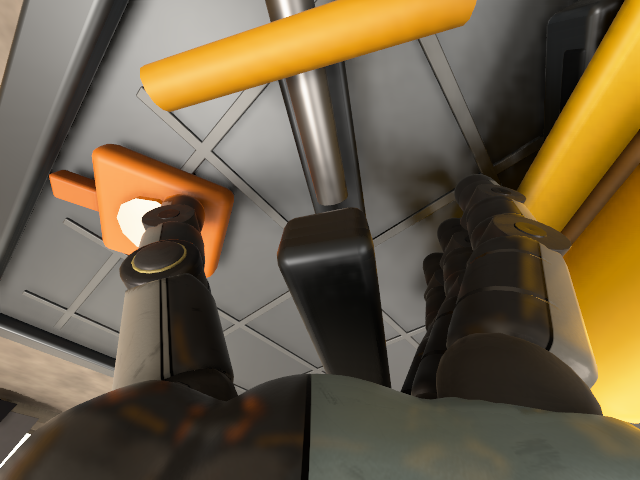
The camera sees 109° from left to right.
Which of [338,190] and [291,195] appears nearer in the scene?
[338,190]

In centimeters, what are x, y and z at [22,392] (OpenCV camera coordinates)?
(-316.9, 162.5, 244.5)

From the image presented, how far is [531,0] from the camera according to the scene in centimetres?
11.5

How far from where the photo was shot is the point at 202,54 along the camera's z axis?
70 millimetres

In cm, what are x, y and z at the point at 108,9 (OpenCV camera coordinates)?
(-10.4, -11.3, 11.2)

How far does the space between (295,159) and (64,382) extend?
3.589m

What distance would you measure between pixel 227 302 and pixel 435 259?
8.45 inches

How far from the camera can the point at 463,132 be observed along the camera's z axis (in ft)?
0.484

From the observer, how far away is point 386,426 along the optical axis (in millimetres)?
27

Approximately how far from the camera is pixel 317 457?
23 millimetres

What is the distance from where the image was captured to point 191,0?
0.118 m

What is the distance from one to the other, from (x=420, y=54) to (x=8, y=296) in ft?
1.520

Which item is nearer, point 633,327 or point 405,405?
point 405,405

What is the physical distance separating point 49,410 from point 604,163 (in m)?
4.740

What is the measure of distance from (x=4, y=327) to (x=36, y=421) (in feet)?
12.655

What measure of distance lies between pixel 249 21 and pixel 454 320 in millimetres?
167

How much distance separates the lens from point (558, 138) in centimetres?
11.0

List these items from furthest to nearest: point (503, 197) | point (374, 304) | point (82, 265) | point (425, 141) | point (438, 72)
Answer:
point (82, 265) → point (425, 141) → point (438, 72) → point (503, 197) → point (374, 304)

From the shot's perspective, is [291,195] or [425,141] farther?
[291,195]

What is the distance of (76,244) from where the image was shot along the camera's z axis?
0.214 m

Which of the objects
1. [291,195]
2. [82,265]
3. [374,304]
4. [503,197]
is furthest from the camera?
[82,265]

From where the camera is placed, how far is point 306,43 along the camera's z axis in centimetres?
6.7

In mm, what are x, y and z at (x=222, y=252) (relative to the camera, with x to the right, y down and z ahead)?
(-91, 12, 215)
